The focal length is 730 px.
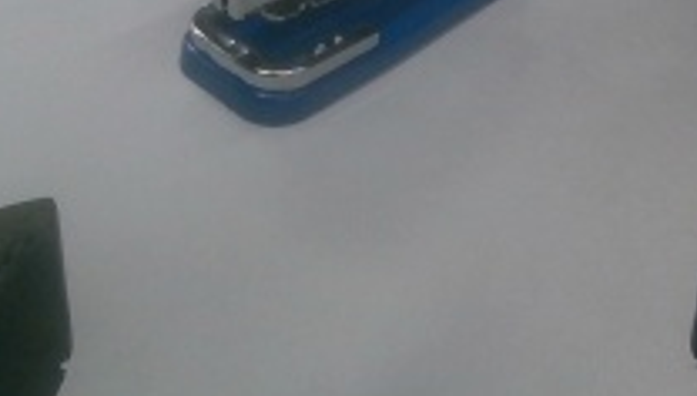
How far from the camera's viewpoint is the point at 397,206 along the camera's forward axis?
0.207 m

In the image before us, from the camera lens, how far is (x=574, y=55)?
26.3 centimetres

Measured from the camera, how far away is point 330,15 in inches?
9.47

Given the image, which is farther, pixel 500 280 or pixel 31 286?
pixel 500 280

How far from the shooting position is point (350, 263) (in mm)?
192

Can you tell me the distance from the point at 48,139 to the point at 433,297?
129 millimetres

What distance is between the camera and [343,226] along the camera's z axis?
201mm

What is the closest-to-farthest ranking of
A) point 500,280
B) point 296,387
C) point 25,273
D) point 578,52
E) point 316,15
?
point 25,273
point 296,387
point 500,280
point 316,15
point 578,52

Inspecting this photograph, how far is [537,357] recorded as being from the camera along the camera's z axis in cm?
17.5

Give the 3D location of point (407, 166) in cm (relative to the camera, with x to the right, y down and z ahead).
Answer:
(1.7, -1.0, 21.9)

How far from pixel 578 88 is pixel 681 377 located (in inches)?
4.26

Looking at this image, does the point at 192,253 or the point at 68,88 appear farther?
the point at 68,88

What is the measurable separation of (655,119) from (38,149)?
195 mm

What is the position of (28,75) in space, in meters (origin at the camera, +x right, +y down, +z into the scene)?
(-0.111, -0.042, 0.245)

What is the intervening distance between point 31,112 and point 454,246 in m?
0.142

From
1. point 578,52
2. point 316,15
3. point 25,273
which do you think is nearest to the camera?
point 25,273

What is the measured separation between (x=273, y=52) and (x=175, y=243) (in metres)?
0.072

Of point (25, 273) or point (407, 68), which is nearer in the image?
point (25, 273)

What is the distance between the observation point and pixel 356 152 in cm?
22.2

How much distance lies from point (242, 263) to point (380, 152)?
0.058 m

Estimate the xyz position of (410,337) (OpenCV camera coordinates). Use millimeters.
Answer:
(15, 33, 177)

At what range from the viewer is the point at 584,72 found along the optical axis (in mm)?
255

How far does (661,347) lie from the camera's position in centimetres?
17.9
